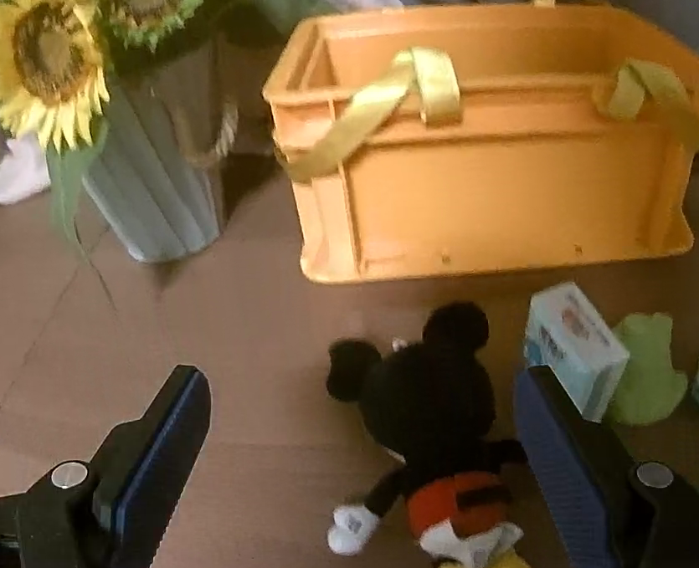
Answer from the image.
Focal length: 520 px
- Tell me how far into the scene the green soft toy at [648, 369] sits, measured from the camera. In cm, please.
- 23.5 centimeters
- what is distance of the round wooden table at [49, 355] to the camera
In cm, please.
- 33.5 centimeters
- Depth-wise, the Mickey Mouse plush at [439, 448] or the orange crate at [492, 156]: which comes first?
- The Mickey Mouse plush
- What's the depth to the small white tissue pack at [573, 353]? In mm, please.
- 204 millimeters
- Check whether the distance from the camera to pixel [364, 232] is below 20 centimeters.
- No
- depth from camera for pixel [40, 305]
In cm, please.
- 38.0 centimeters
